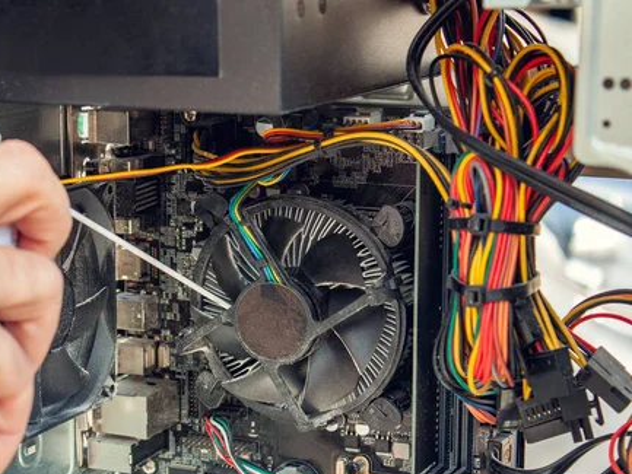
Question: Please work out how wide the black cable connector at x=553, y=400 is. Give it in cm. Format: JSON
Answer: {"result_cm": 2.5}

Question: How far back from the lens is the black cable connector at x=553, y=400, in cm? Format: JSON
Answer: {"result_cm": 64.3}

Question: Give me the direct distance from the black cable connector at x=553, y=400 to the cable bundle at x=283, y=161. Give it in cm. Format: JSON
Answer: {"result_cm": 13.9}

